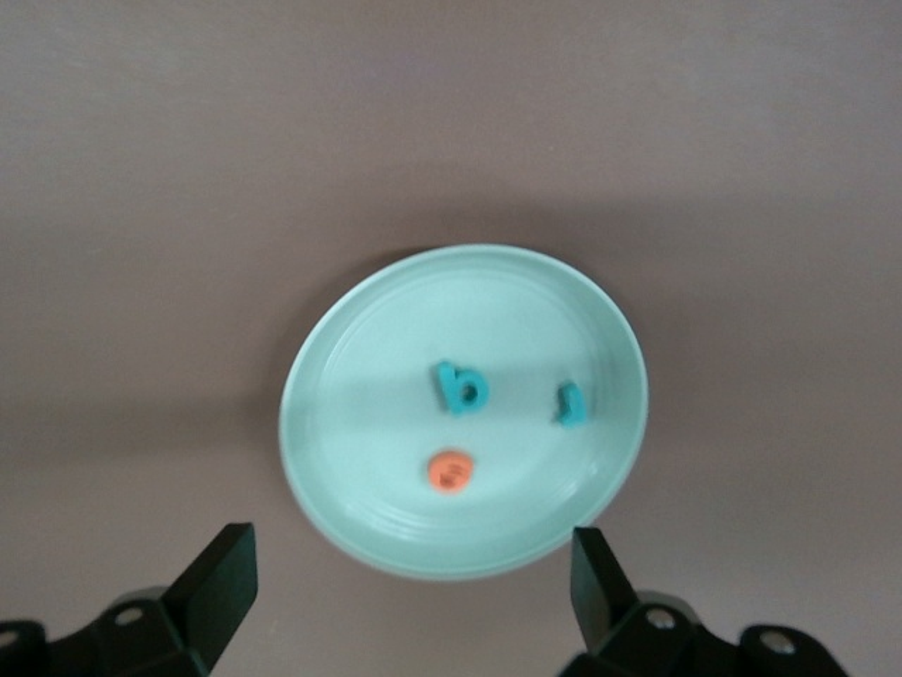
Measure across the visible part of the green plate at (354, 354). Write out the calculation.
Real size ~ 19.7 cm
Edge pixels: (279, 412), (646, 412)
Size in the image = 646 - 279 = 367 px
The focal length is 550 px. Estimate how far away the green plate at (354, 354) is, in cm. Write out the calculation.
Distance from the camera = focal length * real size / size in the image = 550 * 19.7 / 367 = 29.5 cm
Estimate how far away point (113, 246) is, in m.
0.258
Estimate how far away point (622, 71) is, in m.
0.267
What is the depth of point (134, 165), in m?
0.248
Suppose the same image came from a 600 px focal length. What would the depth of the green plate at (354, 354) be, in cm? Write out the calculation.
Distance from the camera = focal length * real size / size in the image = 600 * 19.7 / 367 = 32.2 cm
